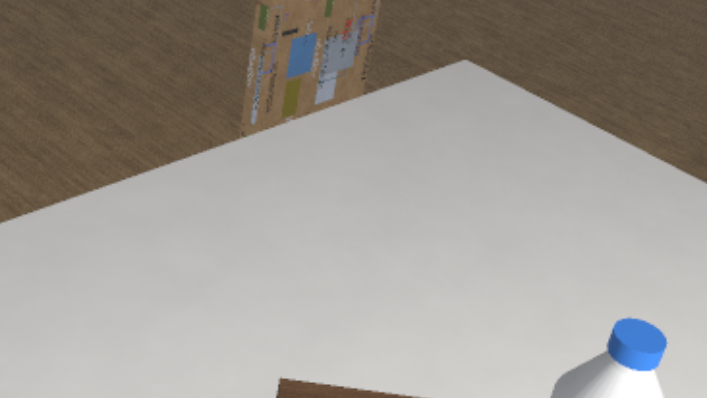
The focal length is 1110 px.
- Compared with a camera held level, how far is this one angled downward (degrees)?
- 32°.
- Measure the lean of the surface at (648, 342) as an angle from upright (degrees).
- 88°.
